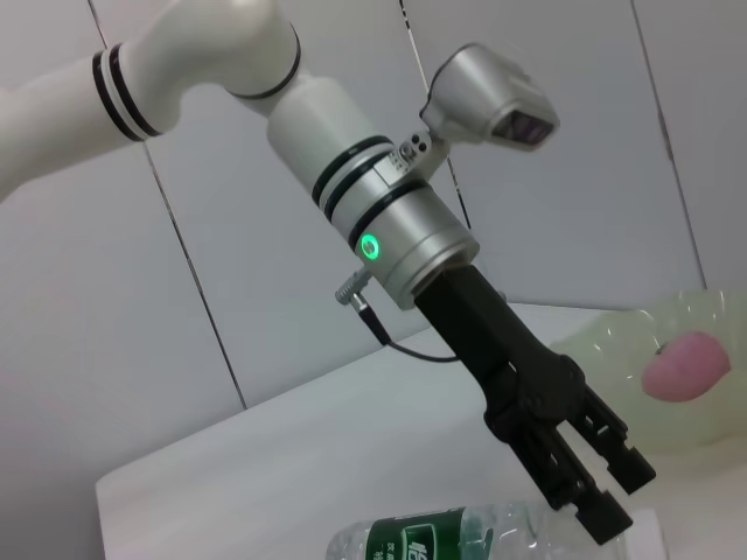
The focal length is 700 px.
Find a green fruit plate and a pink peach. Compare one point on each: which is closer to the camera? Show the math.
Green fruit plate: at (607, 345), depth ≈ 63.2 cm
Pink peach: at (690, 364), depth ≈ 52.4 cm
Depths: 52.4 < 63.2
Closer: pink peach
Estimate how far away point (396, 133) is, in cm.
101.3
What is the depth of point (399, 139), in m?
1.014
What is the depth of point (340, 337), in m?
0.997
